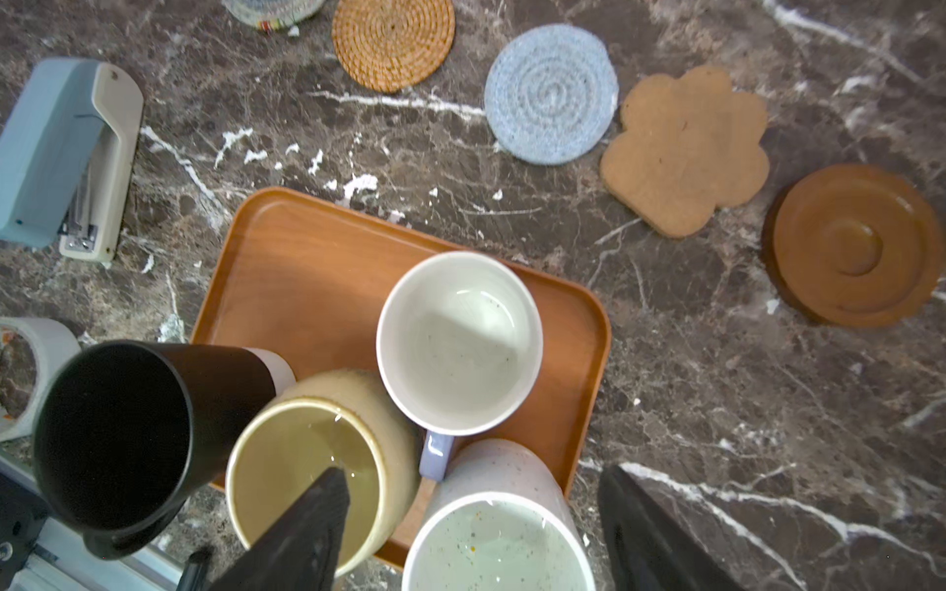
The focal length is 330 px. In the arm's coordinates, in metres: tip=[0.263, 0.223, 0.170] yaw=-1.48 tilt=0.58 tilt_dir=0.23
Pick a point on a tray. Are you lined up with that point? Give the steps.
Tray: pixel (313, 261)
Going straight down, the gripper lands at: (479, 420)
Offset right in the image ≈ -0.139 m
Offset up in the image ≈ 0.096 m
Image right, in the arm's axes = (cos(yaw), sin(yaw)) = (cos(-1.48), sin(-1.48)) = (0.091, -0.996)
Image up, in the arm's axes = (-sin(yaw), cos(yaw)) = (0.996, 0.091)
Move = offset right × image right + offset up × image up = -0.139 × (0.091, -0.996) + 0.096 × (0.996, 0.091) = (0.083, 0.147) m
Target = tip + move = (0.263, 0.223) + (0.083, 0.147) = (0.346, 0.370) m
Length of the move = √(0.083² + 0.147²) = 0.169 m
Lined up (within 0.02 m)? 0.169 ≥ 0.02, so no
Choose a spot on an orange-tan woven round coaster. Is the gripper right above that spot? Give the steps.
Orange-tan woven round coaster: pixel (392, 38)
Going straight down, the gripper lands at: (479, 420)
Offset right in the image ≈ -0.075 m
Offset up in the image ≈ 0.274 m
Image right, in the arm's axes = (cos(yaw), sin(yaw)) = (cos(-1.48), sin(-1.48)) = (0.091, -0.996)
Image up, in the arm's axes = (-sin(yaw), cos(yaw)) = (0.996, 0.091)
Move = offset right × image right + offset up × image up = -0.075 × (0.091, -0.996) + 0.274 × (0.996, 0.091) = (0.266, 0.100) m
Target = tip + move = (0.263, 0.223) + (0.266, 0.100) = (0.529, 0.323) m
Length of the move = √(0.266² + 0.100²) = 0.284 m
Lined up (within 0.02 m)? 0.284 ≥ 0.02, so no
